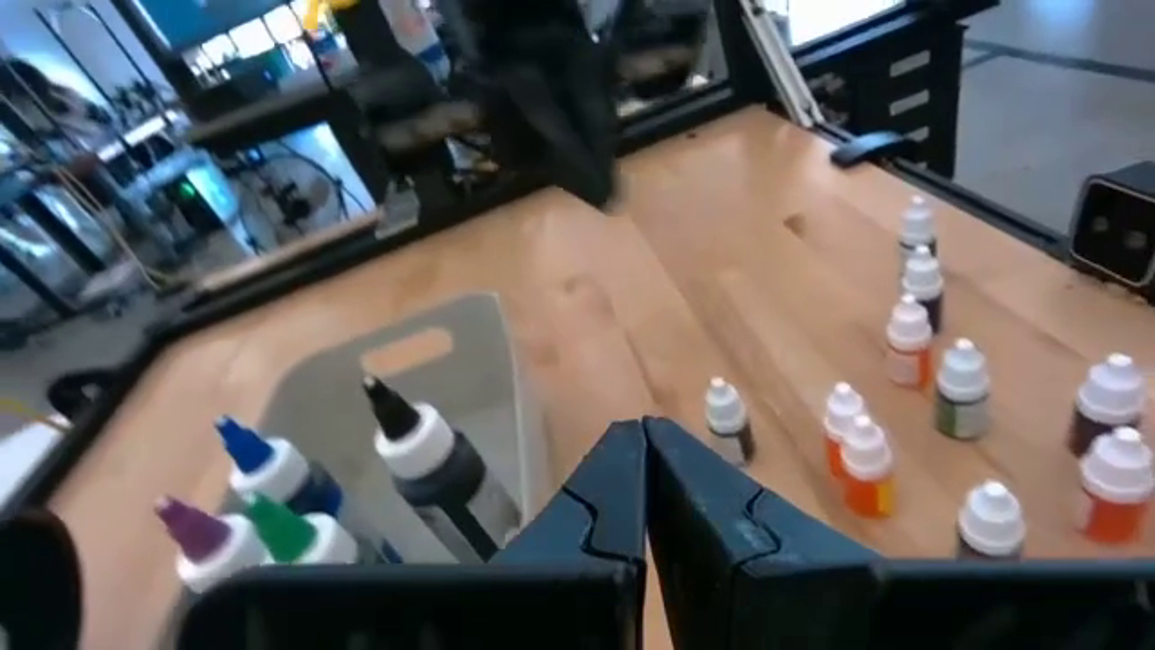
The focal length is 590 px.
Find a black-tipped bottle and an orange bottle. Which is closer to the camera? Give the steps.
Black-tipped bottle: at (452, 488), depth ≈ 21.2 cm
Orange bottle: at (1116, 461), depth ≈ 18.8 cm
Comparison: 18.8 < 21.2
Closer to the camera: orange bottle
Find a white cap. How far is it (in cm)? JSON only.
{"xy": [993, 526], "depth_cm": 18.9}
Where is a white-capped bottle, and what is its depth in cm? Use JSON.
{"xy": [964, 380], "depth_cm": 23.8}
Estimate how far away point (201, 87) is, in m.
1.055
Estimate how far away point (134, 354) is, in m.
0.640
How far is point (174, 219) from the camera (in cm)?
412.8
